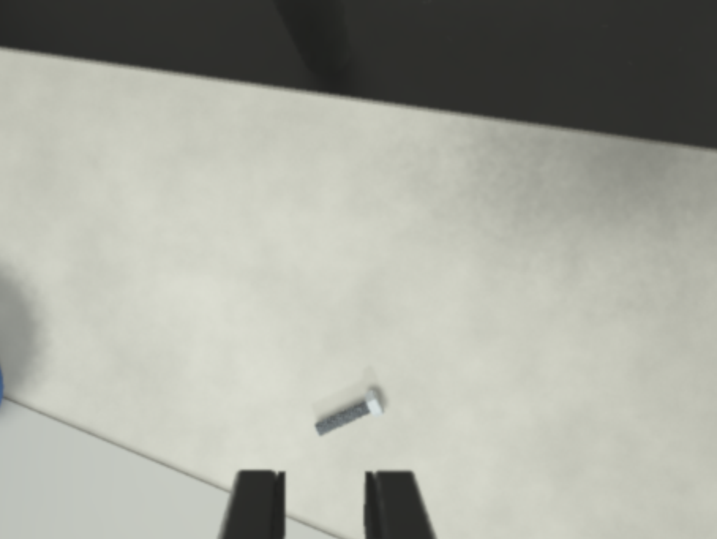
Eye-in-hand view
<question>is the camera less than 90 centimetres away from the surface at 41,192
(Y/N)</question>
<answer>Y</answer>
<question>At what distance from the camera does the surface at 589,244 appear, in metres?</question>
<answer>0.370</answer>
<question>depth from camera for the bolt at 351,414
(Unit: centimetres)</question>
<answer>37.2</answer>
